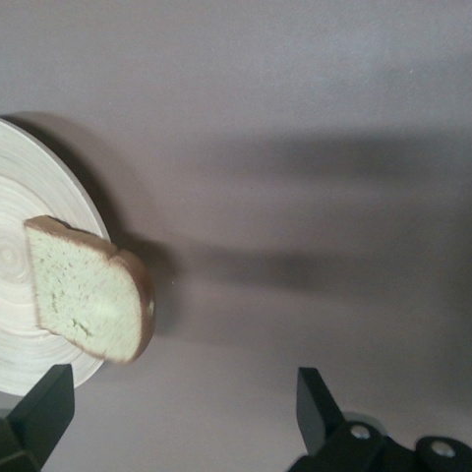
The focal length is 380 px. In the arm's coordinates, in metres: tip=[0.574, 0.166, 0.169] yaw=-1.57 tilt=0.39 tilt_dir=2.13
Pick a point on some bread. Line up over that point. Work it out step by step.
Bread: pixel (88, 289)
Going straight down, the gripper lands at: (265, 248)
Error right in the picture ≈ -0.141 m
Error up in the picture ≈ -0.035 m
Picture right, in the arm's axes = (cos(yaw), sin(yaw)) = (cos(-1.57), sin(-1.57)) = (0.001, -1.000)
Picture up, in the arm's axes = (-sin(yaw), cos(yaw)) = (1.000, 0.001)
Move = error right · picture right + error up · picture up = -0.141 · (0.001, -1.000) + (-0.035) · (1.000, 0.001) = (-0.035, 0.141) m
Goal = tip + move = (0.574, 0.166) + (-0.035, 0.141) = (0.539, 0.307) m
Length of the move = √((-0.035)² + 0.141²) = 0.145 m
Lined up already (within 0.02 m)? 0.145 ≥ 0.02, so no
